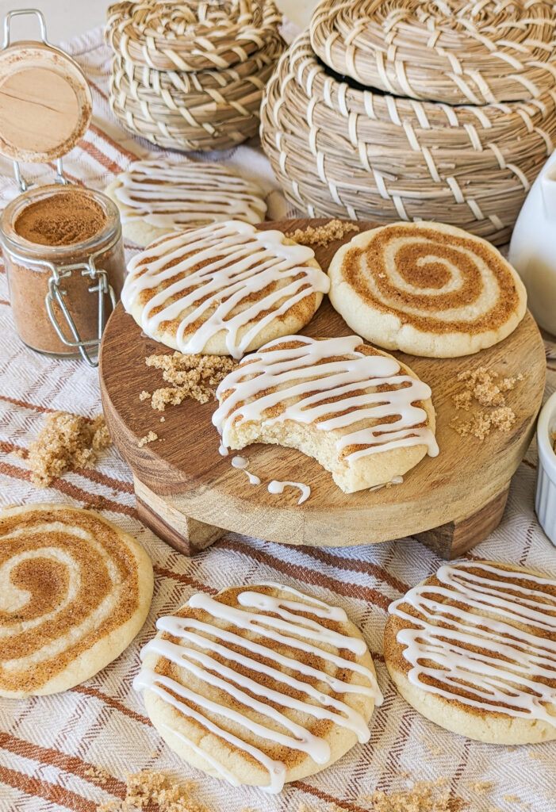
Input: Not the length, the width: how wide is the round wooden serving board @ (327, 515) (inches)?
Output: 6.8 in
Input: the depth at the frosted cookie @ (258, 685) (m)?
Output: 0.513 m
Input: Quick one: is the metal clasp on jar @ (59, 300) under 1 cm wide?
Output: nope
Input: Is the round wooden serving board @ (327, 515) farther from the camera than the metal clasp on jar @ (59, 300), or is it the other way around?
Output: the metal clasp on jar
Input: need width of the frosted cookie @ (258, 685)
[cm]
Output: 8.2 cm
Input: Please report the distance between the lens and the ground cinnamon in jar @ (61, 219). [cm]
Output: 62.7 cm
